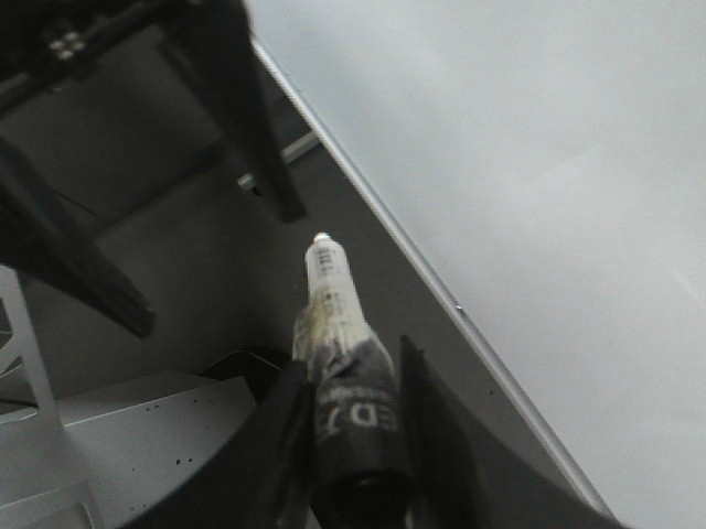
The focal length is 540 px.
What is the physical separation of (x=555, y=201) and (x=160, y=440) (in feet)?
1.81

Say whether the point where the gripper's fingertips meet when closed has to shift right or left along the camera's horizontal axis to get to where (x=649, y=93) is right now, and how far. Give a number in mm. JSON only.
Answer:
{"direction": "right", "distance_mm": 133}

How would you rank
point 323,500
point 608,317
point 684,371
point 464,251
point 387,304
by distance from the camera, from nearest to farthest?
point 323,500 → point 684,371 → point 608,317 → point 464,251 → point 387,304

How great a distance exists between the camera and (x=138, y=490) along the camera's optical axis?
0.58 meters

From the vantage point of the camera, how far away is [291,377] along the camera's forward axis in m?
0.10

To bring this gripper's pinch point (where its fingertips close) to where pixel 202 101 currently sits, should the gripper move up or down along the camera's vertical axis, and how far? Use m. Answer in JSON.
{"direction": "up", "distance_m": 0.078}

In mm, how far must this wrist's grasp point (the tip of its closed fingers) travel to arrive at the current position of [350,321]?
19

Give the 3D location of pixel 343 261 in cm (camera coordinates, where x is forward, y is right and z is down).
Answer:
(17.2, -0.2, 0.3)

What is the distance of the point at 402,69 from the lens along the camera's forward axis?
1.244ft

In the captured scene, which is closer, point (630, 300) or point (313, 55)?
point (630, 300)

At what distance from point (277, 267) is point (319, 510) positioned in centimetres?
120.4

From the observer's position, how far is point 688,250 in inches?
10.15

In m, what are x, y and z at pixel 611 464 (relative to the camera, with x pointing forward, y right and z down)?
(0.345, 0.165, 0.134)

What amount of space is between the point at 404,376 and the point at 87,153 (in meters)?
1.30

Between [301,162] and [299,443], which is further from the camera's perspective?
[301,162]

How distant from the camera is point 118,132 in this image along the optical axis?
48.20 inches

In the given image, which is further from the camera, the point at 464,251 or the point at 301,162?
the point at 301,162

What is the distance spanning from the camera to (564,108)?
11.26 inches

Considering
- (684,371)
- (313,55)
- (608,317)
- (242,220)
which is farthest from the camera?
(242,220)

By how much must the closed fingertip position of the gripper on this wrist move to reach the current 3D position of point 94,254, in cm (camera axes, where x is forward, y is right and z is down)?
(5.1, -8.1, -3.1)

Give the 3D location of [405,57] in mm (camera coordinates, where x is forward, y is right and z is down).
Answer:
(371, 38, -132)

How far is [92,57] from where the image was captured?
143 millimetres

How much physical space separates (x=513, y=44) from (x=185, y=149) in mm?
1152

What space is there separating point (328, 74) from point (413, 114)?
10.8 centimetres

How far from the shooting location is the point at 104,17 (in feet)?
0.45

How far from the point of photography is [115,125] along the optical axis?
1.21m

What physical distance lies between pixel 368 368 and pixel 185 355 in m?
1.22
